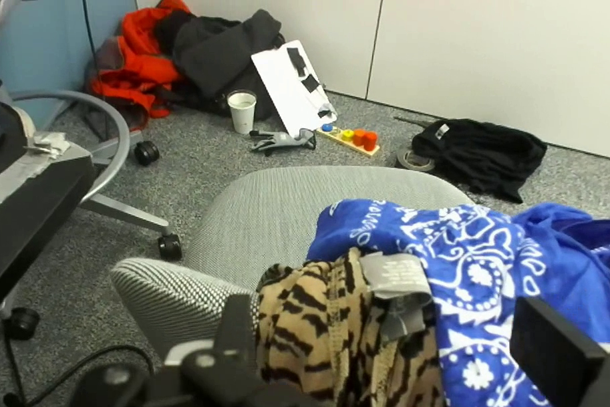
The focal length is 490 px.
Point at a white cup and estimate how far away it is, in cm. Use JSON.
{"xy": [240, 99], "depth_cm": 162.6}
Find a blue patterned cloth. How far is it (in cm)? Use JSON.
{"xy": [554, 248], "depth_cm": 22.2}
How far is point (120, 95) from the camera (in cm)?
162.7
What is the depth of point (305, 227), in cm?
69.9
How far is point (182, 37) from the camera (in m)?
1.673
